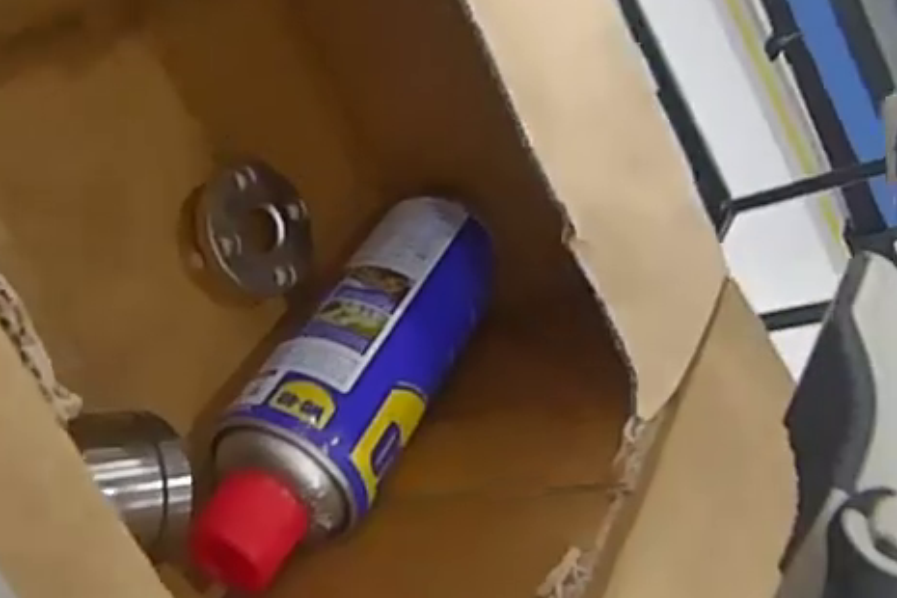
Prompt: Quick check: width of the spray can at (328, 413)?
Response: 6.0 centimetres

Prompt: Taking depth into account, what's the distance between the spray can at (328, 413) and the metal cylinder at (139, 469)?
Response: 7.5 centimetres

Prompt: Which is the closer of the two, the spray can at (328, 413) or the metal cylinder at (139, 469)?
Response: the metal cylinder

